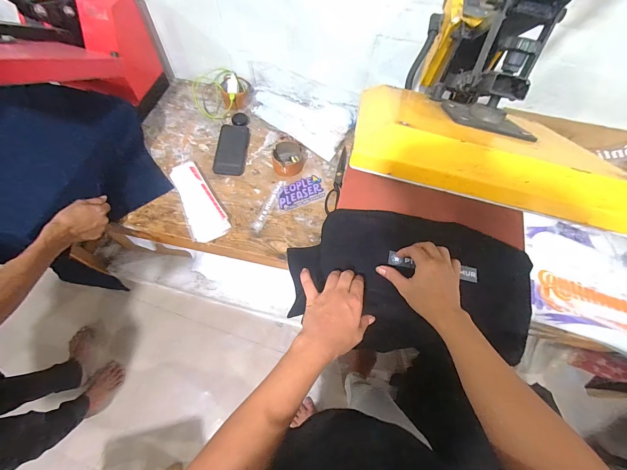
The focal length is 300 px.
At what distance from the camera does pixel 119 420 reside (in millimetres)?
1136

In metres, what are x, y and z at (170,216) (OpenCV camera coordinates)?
(-0.356, -0.046, 0.748)

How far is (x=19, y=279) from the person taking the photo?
508 mm

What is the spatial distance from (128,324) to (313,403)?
89.2 centimetres

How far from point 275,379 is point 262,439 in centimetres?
6.4

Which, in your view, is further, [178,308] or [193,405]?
[178,308]

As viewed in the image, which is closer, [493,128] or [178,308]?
[493,128]

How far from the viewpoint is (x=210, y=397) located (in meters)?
1.24

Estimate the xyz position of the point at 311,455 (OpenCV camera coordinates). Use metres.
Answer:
(-0.004, 0.396, 0.538)

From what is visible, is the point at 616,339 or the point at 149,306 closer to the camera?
the point at 616,339

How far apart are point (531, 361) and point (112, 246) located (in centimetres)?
196.7

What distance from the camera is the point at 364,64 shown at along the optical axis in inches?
31.81

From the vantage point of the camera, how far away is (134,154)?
76.2cm

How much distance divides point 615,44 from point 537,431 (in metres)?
0.80

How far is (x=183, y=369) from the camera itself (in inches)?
49.57

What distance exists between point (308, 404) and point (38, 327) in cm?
116.7

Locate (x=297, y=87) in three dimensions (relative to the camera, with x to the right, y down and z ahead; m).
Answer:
(-0.050, -0.450, 0.916)

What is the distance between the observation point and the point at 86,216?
2.061 ft

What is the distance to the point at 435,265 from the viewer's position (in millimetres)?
481

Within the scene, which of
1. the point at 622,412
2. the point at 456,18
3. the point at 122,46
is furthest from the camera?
the point at 622,412

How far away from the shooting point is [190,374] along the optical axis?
4.124ft

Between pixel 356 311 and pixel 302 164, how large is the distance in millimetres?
496

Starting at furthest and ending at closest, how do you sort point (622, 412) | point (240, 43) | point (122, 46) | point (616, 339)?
point (622, 412), point (240, 43), point (122, 46), point (616, 339)
